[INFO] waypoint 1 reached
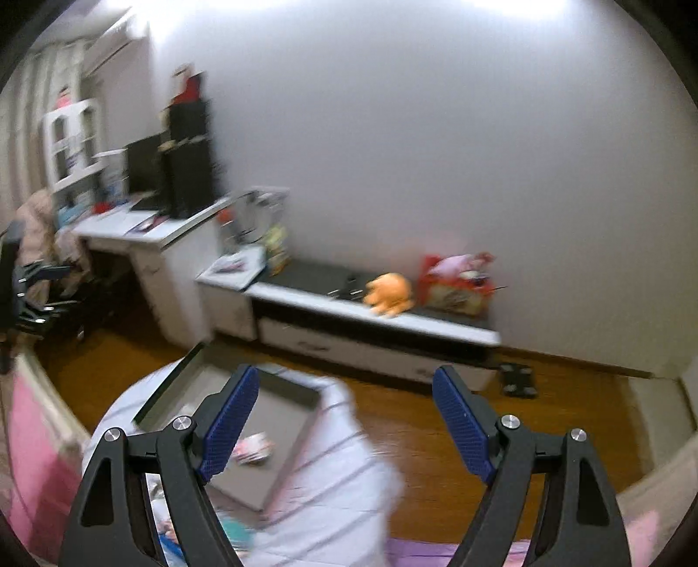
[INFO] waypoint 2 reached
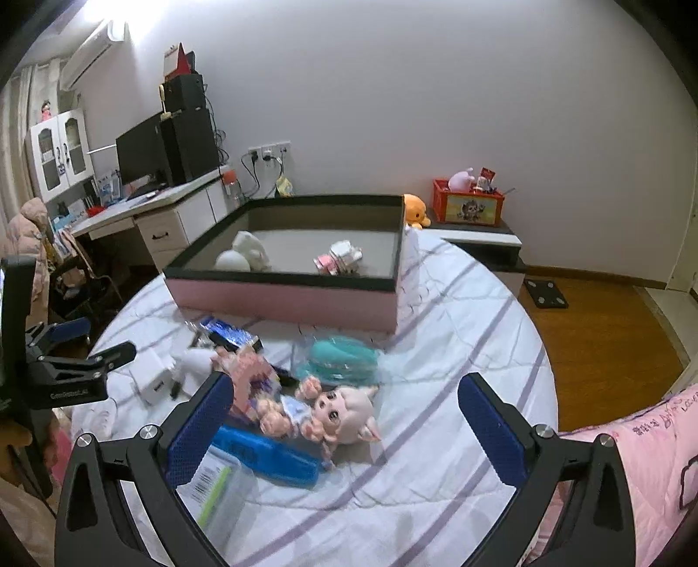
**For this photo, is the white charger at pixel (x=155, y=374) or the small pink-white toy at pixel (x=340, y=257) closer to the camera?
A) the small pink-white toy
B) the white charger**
B) the white charger

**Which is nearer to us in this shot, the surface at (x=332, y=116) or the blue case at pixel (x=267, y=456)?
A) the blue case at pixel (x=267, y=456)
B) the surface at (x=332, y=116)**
A) the blue case at pixel (x=267, y=456)

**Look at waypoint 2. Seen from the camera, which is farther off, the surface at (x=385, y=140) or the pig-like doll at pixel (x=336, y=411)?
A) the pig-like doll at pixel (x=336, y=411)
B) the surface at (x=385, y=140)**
B) the surface at (x=385, y=140)

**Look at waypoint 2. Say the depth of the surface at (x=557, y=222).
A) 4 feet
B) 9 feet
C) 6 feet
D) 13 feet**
A) 4 feet

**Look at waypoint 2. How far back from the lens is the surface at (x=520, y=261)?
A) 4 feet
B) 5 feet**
A) 4 feet

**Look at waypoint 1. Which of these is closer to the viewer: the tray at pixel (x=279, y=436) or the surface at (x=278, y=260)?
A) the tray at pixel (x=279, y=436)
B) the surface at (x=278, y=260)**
A) the tray at pixel (x=279, y=436)

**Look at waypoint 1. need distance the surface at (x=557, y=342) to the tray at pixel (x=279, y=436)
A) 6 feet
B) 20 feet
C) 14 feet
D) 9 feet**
A) 6 feet

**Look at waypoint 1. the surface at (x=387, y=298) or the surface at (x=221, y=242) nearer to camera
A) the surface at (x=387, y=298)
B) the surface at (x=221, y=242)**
A) the surface at (x=387, y=298)

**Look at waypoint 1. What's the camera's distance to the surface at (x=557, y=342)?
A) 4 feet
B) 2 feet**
A) 4 feet

